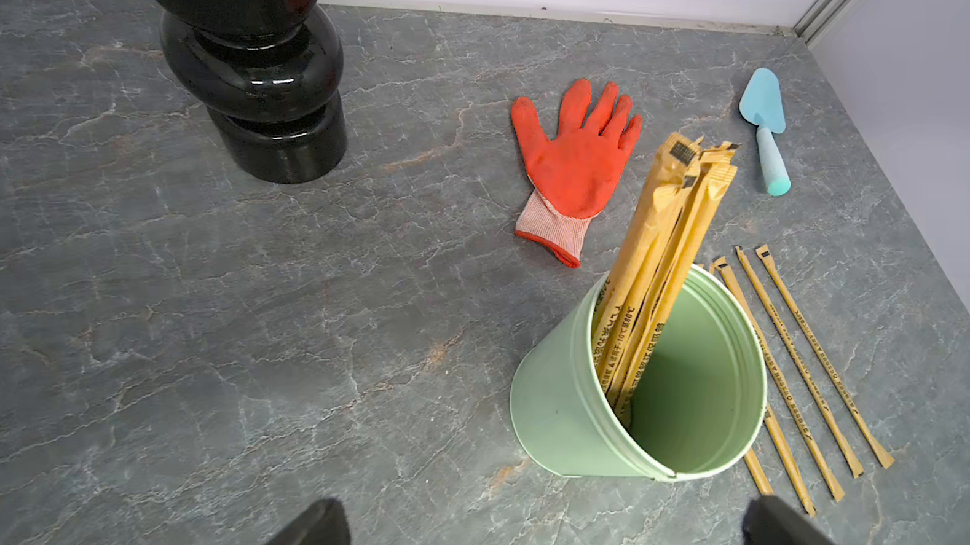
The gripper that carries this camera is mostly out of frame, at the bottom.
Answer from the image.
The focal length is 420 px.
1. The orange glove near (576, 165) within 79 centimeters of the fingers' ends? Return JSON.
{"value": true}
